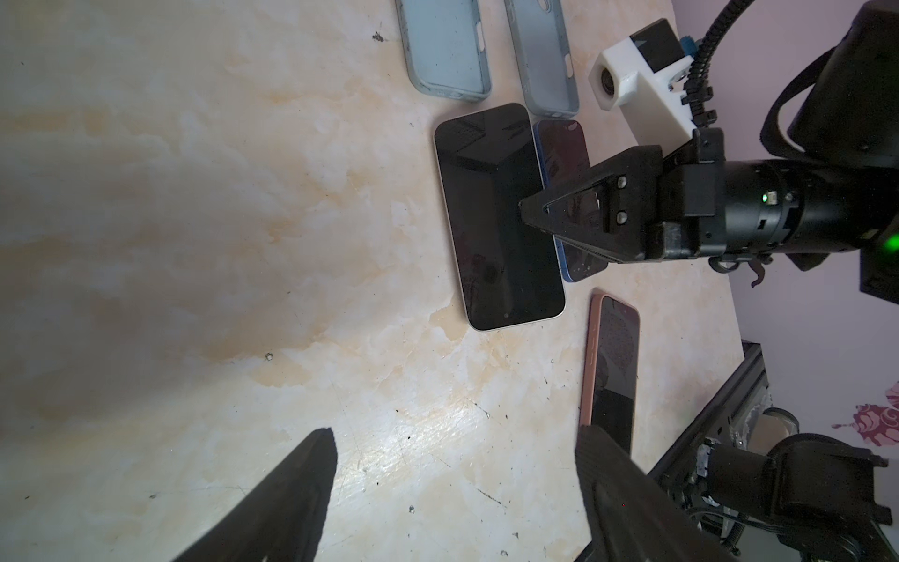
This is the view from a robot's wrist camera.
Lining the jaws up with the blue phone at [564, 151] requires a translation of 4 inches to the right and 2 inches up.
